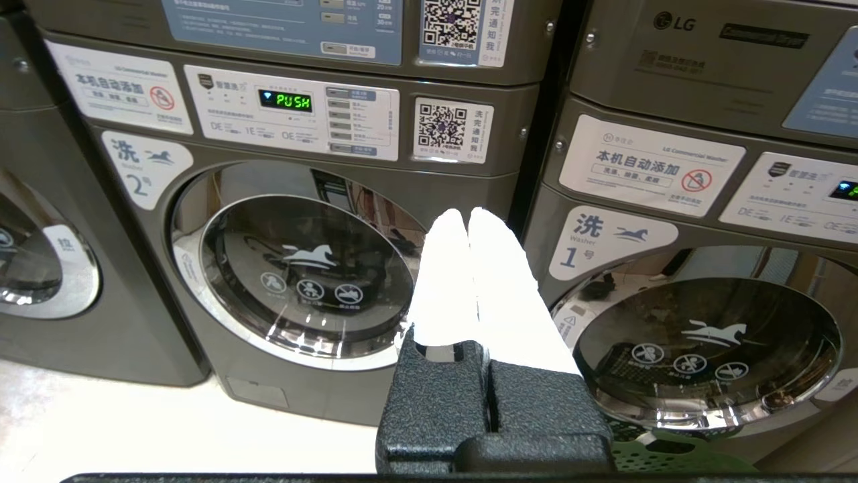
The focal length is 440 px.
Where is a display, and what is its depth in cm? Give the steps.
Location: (290, 101)
Opposite edges: (259, 97), (312, 104)
Size in pixels = √((312 - 259)² + (104 - 97)²) = 53 px
Actual size ≈ 6.7 cm
Depth = focal length × actual size / size in pixels = 440 × 6.7 / 53 = 55.6 cm
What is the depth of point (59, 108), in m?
0.663
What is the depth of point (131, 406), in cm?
118.8
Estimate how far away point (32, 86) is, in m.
0.629
